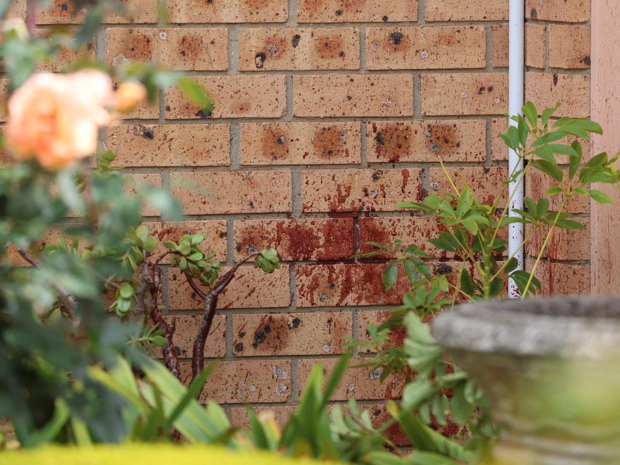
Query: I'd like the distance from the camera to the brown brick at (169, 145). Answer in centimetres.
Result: 208.0 centimetres
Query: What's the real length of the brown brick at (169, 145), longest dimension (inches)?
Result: 8.9 inches
